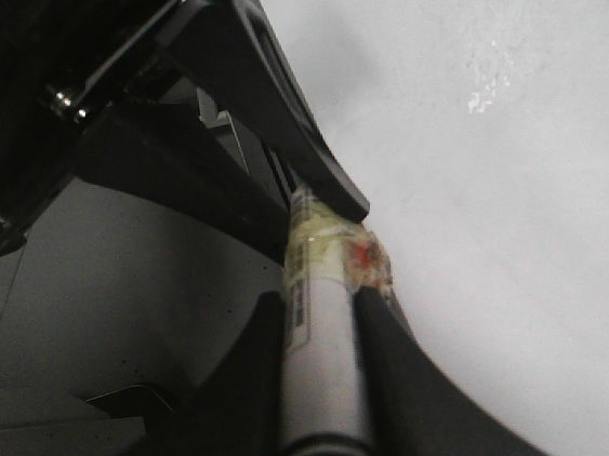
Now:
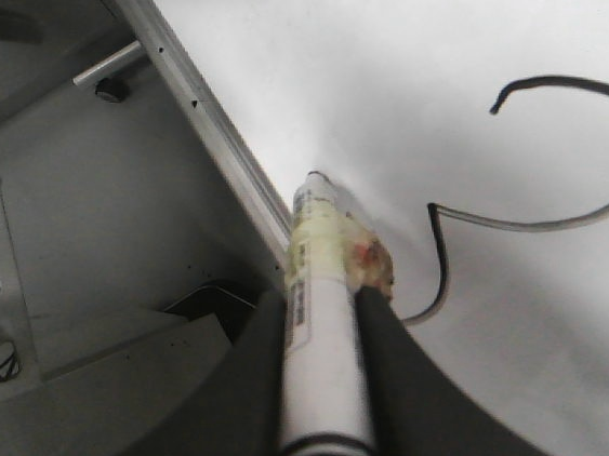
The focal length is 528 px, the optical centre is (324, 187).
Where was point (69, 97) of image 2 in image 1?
hidden
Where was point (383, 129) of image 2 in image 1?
[494, 203]
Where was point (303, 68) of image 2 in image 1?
[422, 141]
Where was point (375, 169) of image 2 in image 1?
[477, 237]
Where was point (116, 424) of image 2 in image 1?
out of view
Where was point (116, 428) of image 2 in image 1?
out of view
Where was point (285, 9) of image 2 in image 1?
[416, 92]
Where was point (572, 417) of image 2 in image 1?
out of view
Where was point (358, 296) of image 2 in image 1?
on the gripper
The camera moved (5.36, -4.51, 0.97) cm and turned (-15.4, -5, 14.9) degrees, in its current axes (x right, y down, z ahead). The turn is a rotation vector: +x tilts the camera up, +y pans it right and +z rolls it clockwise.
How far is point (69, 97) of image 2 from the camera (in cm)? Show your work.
In image 1: hidden, so can't triangulate
Depth ≈ 140.3 cm
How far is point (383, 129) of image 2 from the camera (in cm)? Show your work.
In image 1: (494, 203)
Lens distortion: small
Without the rotation = (494, 203) rotated by (15.4, 5, -14.9) degrees = (533, 3)
Shift in x = 533 - 383 = 150 px
Pixels from centre = 533 - 324 = 209 px
Depth = (focal length · move right - pixels from centre · move ahead) / shift = (528 · 5.36 - 209 · 0.97) / 150 = (2830.08 - 202.73) / 150 = 2627.35 / 150 = 17.5 cm
